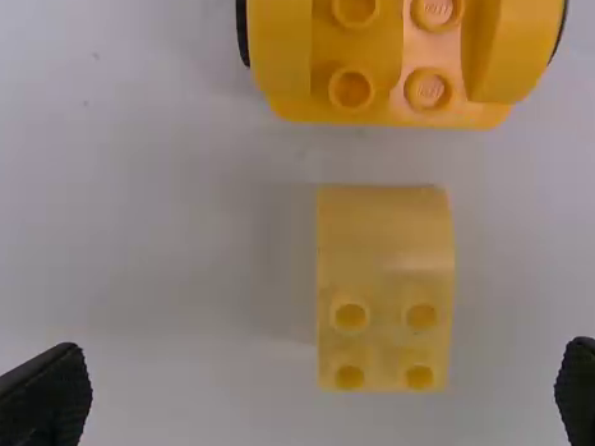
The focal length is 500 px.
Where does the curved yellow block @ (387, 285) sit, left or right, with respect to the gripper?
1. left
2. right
2
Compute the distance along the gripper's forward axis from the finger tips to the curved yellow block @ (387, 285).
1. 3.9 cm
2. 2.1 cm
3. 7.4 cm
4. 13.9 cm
2
